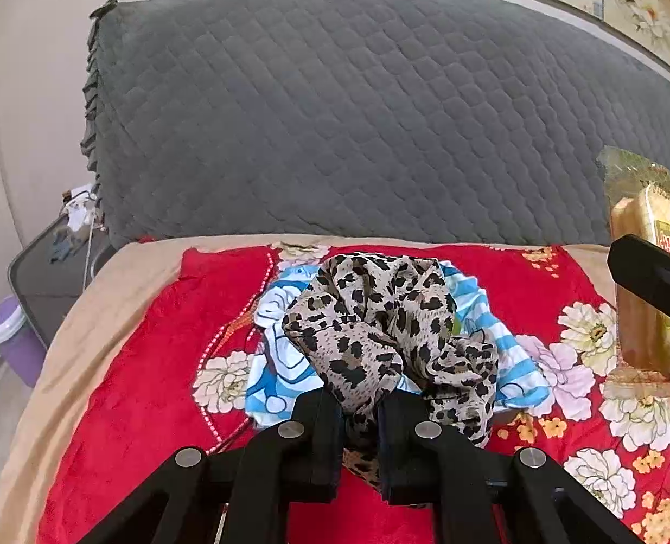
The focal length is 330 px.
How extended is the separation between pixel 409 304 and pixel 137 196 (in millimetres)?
771

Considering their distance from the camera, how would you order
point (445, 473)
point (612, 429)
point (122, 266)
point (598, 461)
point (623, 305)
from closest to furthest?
point (445, 473), point (623, 305), point (598, 461), point (612, 429), point (122, 266)

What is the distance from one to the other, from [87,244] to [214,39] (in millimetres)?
618

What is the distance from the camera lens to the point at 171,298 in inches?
20.46

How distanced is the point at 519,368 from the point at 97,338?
60.6cm

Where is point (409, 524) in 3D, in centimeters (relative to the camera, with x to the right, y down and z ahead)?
(6.7, 24.4, 25.0)

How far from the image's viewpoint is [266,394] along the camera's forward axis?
35.7cm

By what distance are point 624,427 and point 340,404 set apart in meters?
0.437

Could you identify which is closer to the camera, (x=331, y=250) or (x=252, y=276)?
(x=252, y=276)

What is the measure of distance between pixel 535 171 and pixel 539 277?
0.297 m

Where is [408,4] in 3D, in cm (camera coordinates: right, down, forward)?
(13.9, -56.1, 52.2)

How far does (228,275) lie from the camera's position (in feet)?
1.870

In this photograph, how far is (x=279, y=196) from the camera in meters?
0.693

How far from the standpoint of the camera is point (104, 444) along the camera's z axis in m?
0.293

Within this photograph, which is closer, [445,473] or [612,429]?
[445,473]

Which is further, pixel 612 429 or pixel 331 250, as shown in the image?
pixel 331 250

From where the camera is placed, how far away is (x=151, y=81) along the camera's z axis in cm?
56.3

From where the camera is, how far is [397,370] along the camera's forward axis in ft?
0.311

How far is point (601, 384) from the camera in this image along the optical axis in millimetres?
339

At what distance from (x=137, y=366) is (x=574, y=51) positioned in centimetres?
110.8

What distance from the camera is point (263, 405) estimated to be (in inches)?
13.42

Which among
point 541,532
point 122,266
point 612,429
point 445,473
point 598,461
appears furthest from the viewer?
point 122,266

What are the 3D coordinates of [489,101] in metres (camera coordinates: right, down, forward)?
(0.324, -0.372, 0.599)
